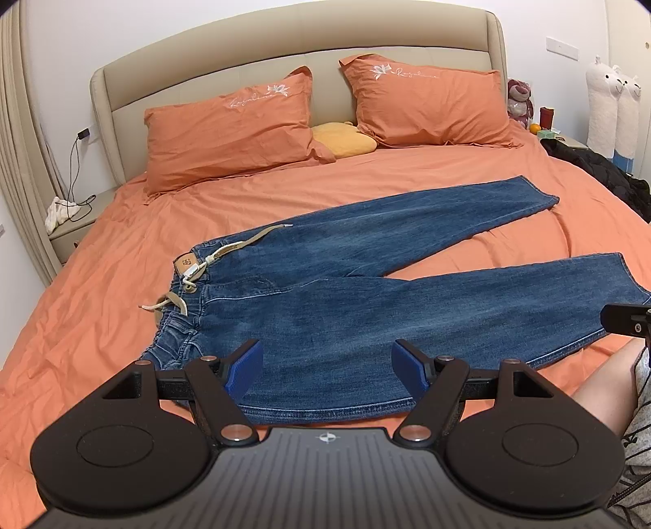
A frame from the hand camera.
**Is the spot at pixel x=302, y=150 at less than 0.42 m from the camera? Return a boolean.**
False

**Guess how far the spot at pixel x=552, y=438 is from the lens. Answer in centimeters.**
4.8 cm

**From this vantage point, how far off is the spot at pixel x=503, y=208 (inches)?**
24.7 in

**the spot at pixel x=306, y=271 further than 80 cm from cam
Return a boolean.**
False

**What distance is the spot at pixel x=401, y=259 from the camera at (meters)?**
0.536 m

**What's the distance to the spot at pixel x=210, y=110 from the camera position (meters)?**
0.926 m

